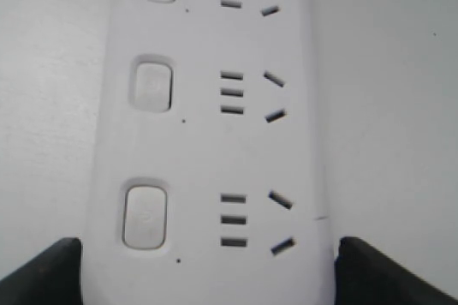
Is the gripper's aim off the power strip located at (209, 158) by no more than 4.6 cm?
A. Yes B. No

A. Yes

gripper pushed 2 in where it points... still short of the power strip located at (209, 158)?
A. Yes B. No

B. No

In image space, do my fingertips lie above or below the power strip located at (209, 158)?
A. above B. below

B. below

